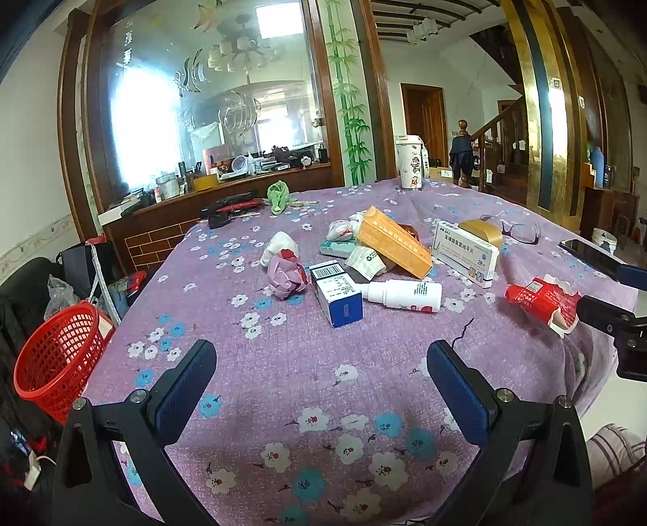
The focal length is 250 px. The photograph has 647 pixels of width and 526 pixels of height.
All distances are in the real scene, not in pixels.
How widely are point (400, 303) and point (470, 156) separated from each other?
307.5 centimetres

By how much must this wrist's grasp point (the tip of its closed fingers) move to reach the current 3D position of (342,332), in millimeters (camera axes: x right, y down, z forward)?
(20, 27, 105)

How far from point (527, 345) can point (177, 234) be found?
46.94 inches

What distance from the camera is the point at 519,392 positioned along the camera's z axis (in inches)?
4.90

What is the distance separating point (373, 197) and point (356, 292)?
545 mm

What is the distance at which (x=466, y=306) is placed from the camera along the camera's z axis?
0.24 metres

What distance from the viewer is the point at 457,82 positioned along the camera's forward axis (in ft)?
11.31

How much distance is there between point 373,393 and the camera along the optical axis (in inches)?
6.63

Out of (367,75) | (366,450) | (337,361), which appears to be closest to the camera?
(366,450)

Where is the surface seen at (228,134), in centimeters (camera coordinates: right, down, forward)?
(-44.0, -63.4, 98.8)

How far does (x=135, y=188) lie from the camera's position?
1.04 m

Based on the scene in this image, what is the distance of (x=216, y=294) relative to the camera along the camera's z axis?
12.88 inches

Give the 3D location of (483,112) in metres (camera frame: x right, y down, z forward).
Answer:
(3.415, -3.328, 3.647)

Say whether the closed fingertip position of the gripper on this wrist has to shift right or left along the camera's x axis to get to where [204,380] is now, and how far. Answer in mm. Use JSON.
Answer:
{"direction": "left", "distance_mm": 51}

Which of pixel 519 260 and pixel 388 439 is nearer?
pixel 388 439

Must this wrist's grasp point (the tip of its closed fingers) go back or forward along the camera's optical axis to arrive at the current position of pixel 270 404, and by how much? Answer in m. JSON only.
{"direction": "forward", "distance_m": 0.040}

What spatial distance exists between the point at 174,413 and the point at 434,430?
14.8cm

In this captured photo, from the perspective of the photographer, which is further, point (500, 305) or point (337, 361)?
point (500, 305)

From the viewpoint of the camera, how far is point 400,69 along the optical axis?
3394 millimetres

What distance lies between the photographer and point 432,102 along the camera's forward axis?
3849 mm

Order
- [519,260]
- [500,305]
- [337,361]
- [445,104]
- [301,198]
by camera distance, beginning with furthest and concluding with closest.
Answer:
[445,104], [301,198], [519,260], [500,305], [337,361]

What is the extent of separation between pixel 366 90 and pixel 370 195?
0.70 meters

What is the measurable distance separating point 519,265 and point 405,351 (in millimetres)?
220

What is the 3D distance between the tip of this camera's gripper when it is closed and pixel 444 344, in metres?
0.06

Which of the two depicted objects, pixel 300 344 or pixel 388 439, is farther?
pixel 300 344

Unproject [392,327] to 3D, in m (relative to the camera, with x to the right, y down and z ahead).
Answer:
(0.068, 0.057, 0.232)

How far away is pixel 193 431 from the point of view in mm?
144
